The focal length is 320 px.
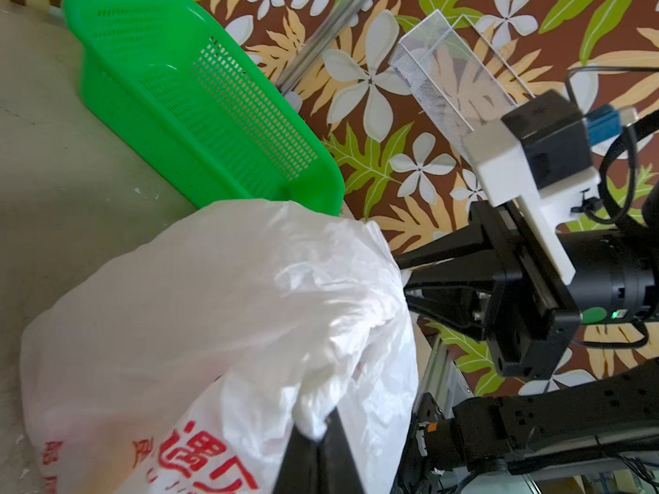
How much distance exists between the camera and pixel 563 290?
0.577ft

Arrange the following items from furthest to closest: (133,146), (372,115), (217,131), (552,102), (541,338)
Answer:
1. (372,115)
2. (217,131)
3. (133,146)
4. (541,338)
5. (552,102)

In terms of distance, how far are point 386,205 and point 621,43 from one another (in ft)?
1.61

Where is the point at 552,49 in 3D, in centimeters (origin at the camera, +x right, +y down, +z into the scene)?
(41.0, -34.2, 58.6)

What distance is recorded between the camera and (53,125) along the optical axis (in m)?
0.32

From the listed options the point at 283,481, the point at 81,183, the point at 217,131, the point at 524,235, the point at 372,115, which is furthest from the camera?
the point at 372,115

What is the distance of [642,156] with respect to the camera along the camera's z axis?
561 mm

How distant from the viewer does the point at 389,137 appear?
761 millimetres

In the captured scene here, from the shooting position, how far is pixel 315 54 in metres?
0.79

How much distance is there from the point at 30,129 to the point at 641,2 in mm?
877

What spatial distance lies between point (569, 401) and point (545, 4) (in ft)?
2.05

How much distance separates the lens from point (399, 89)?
2.384 ft

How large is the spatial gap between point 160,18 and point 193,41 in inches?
2.36

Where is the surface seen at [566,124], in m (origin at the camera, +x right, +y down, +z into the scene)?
(0.101, -0.049, 0.138)

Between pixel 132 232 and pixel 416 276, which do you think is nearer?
pixel 416 276

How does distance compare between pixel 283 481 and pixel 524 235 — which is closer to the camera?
pixel 283 481

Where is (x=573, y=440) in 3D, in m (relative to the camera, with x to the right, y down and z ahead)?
(0.302, 0.225, 0.411)

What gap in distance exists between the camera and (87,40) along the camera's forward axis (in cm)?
27.8

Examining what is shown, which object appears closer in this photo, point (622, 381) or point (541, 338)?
point (541, 338)

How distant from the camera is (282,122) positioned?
54.5 centimetres

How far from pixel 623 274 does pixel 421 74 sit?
20.21 inches

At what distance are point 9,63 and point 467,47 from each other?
2.394 feet

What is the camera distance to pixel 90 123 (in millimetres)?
352
